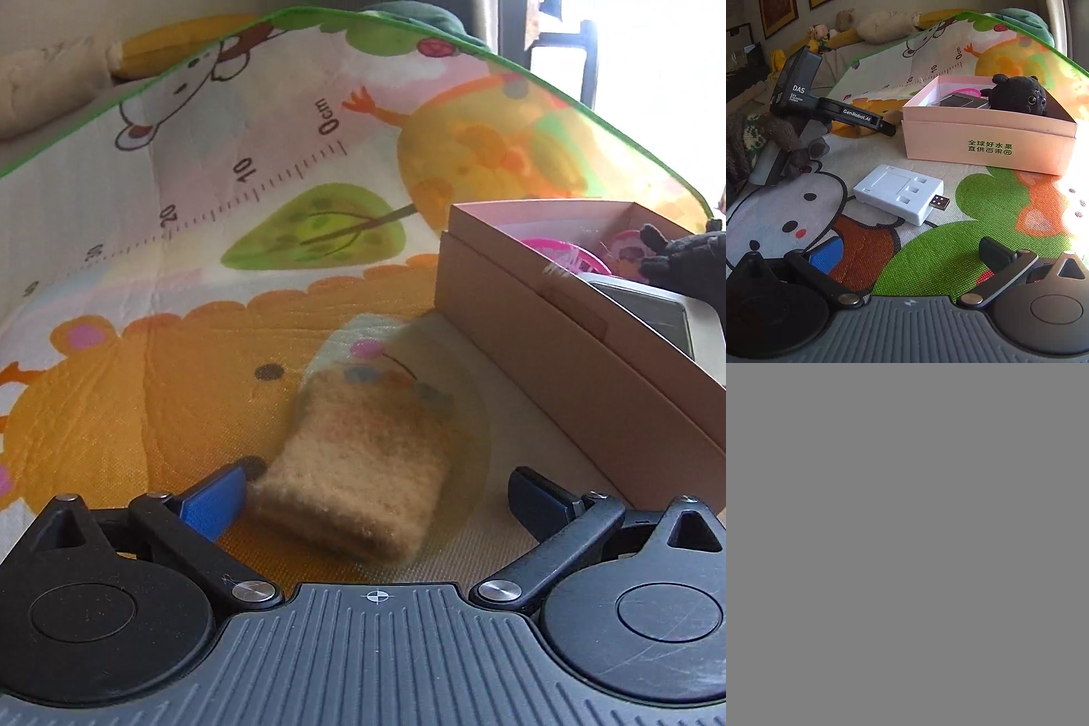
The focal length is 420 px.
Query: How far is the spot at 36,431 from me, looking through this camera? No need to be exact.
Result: Somewhere near 6 in.
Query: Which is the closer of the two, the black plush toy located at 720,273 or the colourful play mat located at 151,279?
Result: The black plush toy is the nearer one.
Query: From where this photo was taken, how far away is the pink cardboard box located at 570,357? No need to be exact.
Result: Close to 6 in.
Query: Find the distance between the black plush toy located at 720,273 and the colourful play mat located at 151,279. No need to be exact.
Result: Roughly 16 in in a straight line.
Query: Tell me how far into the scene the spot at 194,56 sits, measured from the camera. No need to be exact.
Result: Roughly 17 in from the viewpoint.
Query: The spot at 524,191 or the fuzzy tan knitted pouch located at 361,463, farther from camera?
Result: The spot at 524,191 is deeper.
